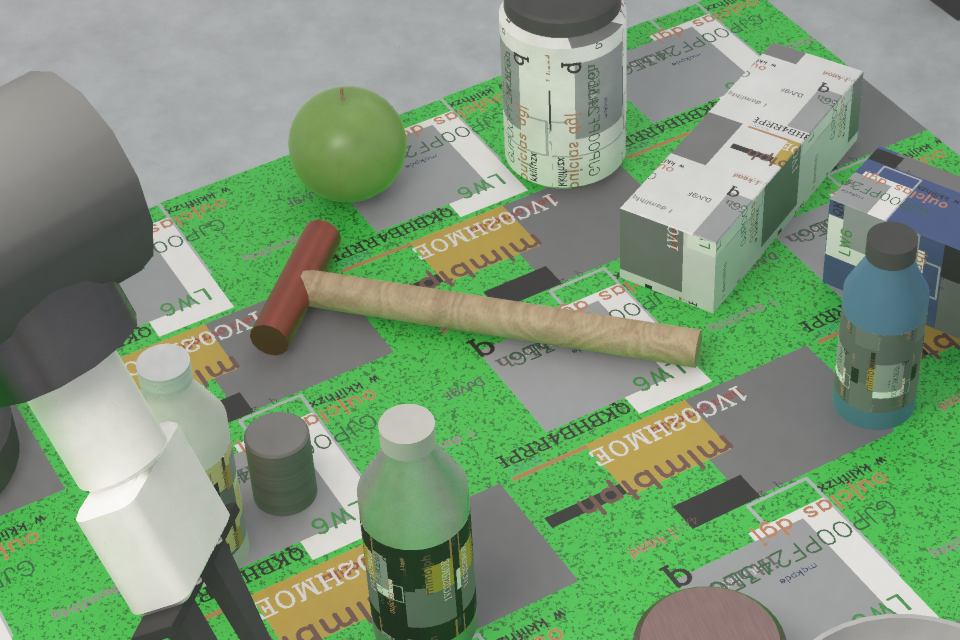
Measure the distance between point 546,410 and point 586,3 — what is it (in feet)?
0.93

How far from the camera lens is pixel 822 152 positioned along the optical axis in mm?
1488

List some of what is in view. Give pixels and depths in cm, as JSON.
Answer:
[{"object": "box", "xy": [739, 176], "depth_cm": 142.0}]

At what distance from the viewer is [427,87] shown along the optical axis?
115.72 inches

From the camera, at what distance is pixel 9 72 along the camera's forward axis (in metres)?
3.01

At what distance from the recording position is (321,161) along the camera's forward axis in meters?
1.47

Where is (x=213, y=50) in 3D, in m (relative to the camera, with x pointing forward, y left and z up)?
(3.027, 0.380, 0.385)

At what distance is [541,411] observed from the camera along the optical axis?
135.3 centimetres

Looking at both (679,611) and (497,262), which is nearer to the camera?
(679,611)

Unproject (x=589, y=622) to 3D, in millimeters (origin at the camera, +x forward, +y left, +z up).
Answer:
(1224, -63, -175)

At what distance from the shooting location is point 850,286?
127.7 cm

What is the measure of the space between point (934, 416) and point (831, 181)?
0.24 meters

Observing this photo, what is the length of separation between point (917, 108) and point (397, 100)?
70.6 centimetres

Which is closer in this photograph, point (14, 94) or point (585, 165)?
point (14, 94)

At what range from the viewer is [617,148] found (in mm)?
1510

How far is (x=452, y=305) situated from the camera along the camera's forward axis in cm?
139.5

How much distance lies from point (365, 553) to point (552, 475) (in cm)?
17.9

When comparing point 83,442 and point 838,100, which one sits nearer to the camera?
point 83,442
